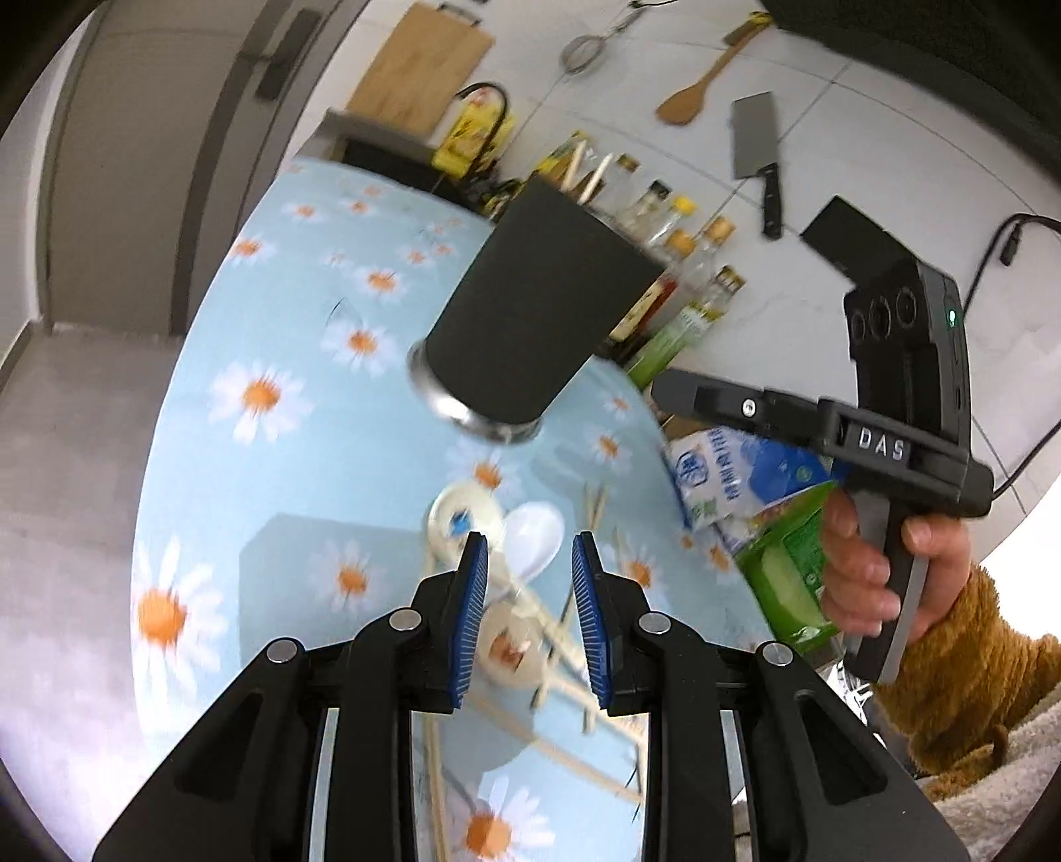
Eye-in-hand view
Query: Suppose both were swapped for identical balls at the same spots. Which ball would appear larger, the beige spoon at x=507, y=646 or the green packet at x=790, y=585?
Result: the beige spoon
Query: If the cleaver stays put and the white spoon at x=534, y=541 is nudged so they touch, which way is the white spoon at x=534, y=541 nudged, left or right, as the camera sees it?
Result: right
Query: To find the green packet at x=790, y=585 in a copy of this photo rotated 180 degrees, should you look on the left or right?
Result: left
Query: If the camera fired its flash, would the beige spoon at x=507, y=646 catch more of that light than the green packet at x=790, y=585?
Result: yes
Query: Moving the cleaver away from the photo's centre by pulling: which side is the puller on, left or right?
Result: right
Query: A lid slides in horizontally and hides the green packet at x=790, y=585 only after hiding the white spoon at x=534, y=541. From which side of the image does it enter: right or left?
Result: left
